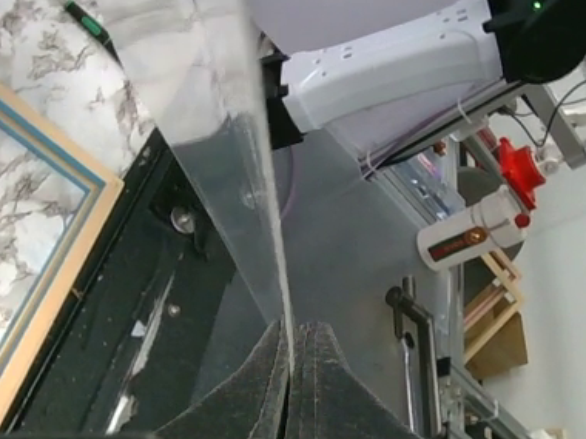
Tell me the distance from the viewpoint to point (579, 207). No need to be exact.
=> Approximately 2.86 m
Does point (13, 40) appear deeper in the image than point (213, 433)?
=> Yes
Where along the depth axis is point (427, 298), counting from the camera? No need to be exact.
=> Approximately 0.94 m
does point (444, 231) sit further than 0.5 m away from the lens
=> Yes
Depth to point (461, 119), please. No need to be exact.
=> Approximately 0.88 m
Measure the straight-line distance from point (579, 207) to point (557, 353). No need to be exact.
=> Approximately 0.76 m
Where along the depth axis is point (557, 353), counting from the camera? No need to be exact.
=> Approximately 2.54 m
